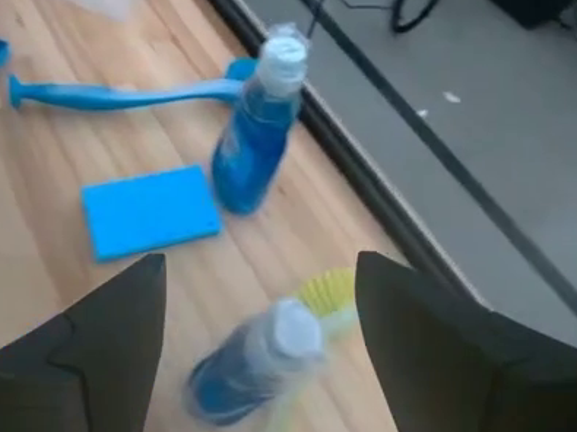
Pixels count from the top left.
gap fingertips the blue bottle located at (254, 355) - 121 millimetres
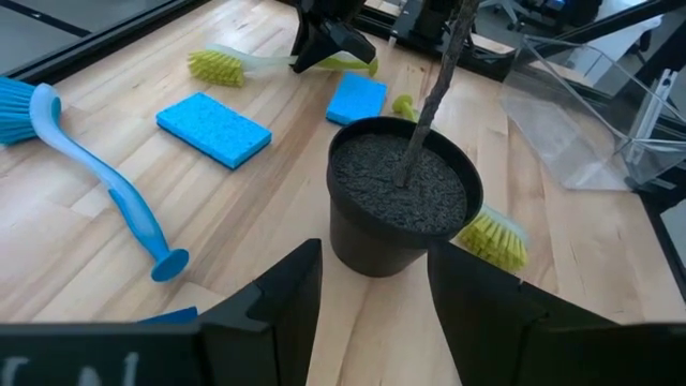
gap fingertips the blue brush located at (97, 171) - 290 millimetres
